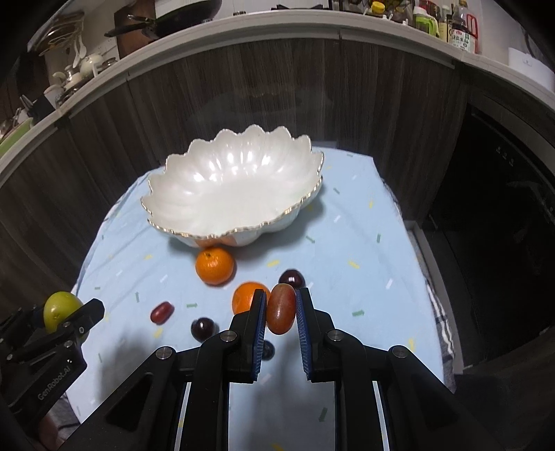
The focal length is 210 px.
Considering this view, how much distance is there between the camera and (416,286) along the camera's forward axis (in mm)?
216

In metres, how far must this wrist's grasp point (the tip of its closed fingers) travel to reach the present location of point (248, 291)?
0.084

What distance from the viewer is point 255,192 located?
1.171ft

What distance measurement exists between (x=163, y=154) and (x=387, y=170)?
2.459ft

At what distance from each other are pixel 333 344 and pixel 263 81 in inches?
22.66

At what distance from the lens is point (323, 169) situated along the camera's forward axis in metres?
0.385

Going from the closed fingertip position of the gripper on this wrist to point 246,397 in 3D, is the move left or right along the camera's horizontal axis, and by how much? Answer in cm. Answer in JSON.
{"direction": "left", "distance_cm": 3.4}

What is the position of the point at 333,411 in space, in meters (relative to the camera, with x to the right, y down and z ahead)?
(0.050, 0.161, 0.148)

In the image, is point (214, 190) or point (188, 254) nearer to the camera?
point (188, 254)

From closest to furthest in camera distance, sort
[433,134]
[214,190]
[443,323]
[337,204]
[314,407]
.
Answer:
[314,407] → [443,323] → [337,204] → [214,190] → [433,134]

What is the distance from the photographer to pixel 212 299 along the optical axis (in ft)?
0.792

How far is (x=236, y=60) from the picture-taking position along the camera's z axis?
0.386 meters

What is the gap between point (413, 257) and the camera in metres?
0.240

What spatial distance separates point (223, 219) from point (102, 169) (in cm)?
73.3

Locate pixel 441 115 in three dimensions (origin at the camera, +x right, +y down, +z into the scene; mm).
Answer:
(497, -383, 433)

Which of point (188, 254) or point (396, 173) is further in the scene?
point (396, 173)

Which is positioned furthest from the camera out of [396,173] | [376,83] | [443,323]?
[396,173]

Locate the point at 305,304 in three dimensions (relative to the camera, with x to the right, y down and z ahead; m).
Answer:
(0.012, 0.031, 0.100)

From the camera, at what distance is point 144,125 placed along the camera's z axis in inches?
19.66

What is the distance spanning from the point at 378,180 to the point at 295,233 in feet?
0.613

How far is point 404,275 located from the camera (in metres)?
0.229

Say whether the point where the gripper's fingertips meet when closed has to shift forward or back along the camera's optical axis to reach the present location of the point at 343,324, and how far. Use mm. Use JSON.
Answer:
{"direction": "forward", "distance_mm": 78}

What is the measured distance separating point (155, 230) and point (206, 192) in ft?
0.382

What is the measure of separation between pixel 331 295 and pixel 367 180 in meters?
0.223

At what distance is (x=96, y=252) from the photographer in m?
0.292

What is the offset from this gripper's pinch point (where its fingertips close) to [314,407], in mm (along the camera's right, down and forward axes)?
(31, 121, 25)

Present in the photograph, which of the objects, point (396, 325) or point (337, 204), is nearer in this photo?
point (396, 325)
